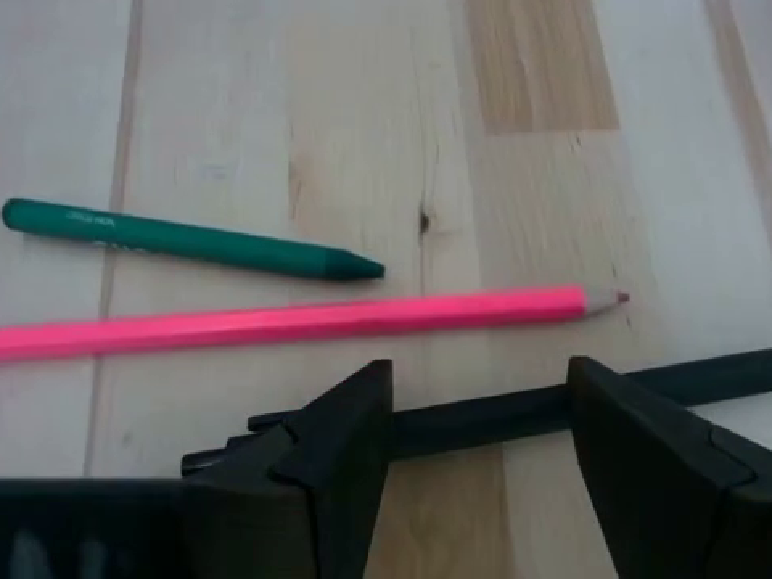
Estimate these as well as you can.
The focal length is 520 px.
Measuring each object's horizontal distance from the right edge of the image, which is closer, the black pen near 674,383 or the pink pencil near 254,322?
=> the black pen
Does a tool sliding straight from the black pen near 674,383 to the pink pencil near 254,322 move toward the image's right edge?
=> no
